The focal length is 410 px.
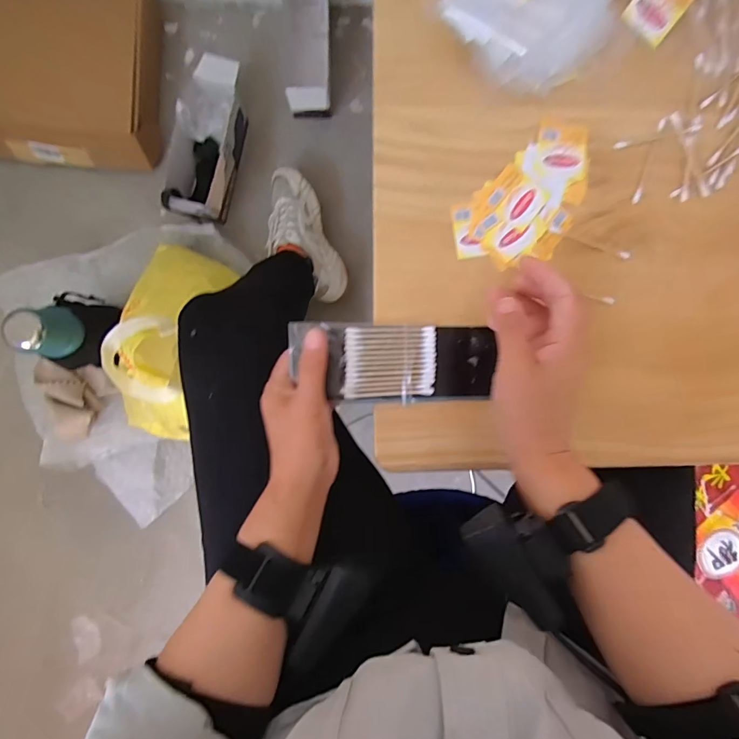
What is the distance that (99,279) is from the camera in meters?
0.802

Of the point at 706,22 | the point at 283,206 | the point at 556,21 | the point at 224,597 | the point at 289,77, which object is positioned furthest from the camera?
the point at 289,77

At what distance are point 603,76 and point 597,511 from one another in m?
0.346

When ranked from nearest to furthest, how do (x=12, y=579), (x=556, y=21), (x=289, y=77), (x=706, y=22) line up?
(x=556, y=21)
(x=706, y=22)
(x=289, y=77)
(x=12, y=579)

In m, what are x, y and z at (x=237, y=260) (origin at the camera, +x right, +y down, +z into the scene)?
(-0.257, -0.212, 0.806)

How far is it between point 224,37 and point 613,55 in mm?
818

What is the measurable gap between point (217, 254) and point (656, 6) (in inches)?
28.30

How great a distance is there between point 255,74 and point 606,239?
0.829m

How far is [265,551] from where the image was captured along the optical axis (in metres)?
0.272

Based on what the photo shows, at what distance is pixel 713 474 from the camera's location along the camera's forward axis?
3.037ft

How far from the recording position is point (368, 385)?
0.328 metres

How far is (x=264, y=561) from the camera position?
26.9 cm

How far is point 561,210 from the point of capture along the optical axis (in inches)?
13.30

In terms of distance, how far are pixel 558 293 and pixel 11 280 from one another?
3.017 ft

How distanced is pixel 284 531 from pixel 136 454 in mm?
689

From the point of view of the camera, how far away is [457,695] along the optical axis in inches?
7.32

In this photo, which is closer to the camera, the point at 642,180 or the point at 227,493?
the point at 642,180

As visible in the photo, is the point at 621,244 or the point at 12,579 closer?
the point at 621,244

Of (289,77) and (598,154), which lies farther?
(289,77)

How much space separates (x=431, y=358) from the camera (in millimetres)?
331

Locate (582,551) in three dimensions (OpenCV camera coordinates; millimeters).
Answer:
(126, 108, 245)

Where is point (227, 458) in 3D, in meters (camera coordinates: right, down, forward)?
(-0.144, 0.090, 0.420)

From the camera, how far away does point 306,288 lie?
719 mm
